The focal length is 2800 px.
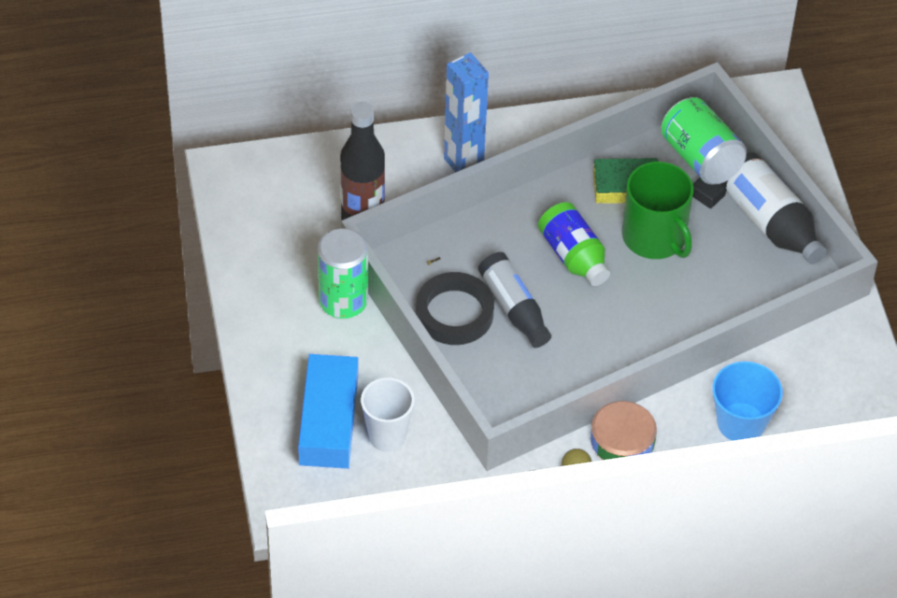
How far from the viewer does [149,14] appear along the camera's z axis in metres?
4.973

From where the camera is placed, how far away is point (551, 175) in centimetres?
391.7

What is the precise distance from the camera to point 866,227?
472.6cm

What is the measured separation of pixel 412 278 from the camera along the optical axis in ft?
12.482

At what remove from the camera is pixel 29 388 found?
4495mm

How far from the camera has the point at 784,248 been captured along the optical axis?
379.2cm

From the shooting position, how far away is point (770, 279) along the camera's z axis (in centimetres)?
381.7

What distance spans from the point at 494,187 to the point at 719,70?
365 mm

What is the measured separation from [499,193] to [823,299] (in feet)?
1.567

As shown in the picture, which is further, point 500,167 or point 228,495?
point 228,495

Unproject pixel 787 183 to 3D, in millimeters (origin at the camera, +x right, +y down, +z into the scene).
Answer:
(468, -160, 3873)

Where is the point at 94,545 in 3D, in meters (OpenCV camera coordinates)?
(-0.546, 0.380, 4.325)

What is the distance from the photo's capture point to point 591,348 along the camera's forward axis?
374.2 centimetres

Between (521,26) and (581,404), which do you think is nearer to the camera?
(581,404)

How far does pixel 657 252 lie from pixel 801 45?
1254 millimetres

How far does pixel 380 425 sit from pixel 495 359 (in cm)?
22.7

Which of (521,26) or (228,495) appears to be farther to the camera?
(228,495)
